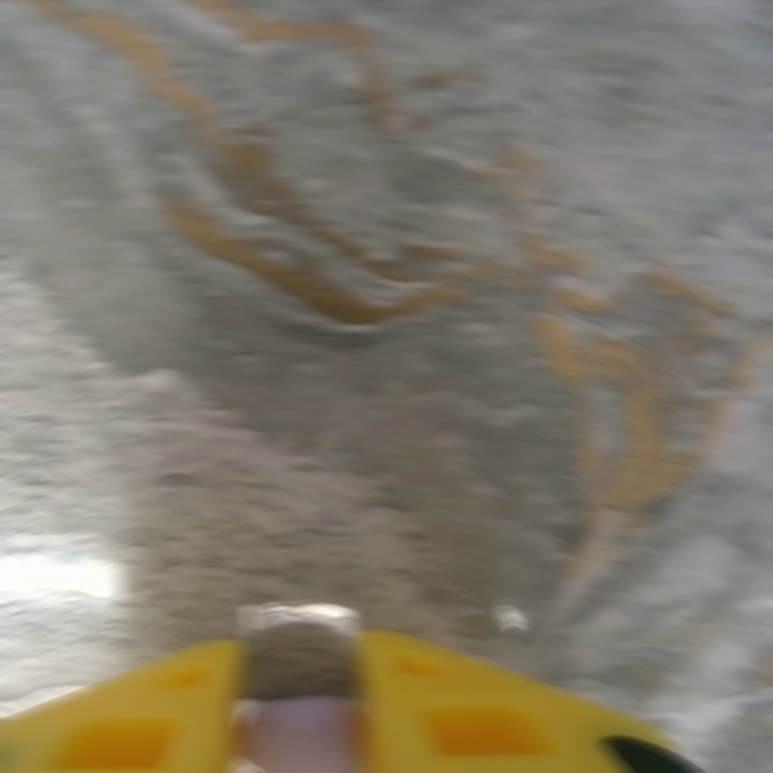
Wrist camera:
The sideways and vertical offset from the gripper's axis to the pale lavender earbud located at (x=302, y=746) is 0.0 cm to the right and 0.4 cm down.
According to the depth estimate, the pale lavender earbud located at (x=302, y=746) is 8.7 cm from the camera.
